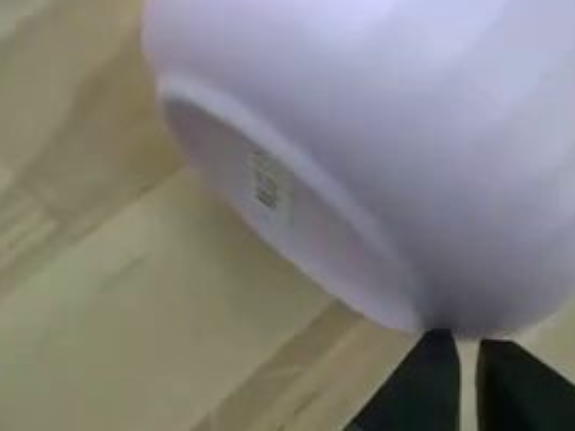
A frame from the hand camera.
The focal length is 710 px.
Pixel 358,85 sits 8 centimeters from the camera.
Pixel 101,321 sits 14 centimeters from the camera.
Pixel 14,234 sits 14 centimeters from the camera.
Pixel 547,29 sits 9 centimeters from the camera.
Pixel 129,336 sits 15 centimeters from the camera.
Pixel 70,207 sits 14 centimeters from the camera.
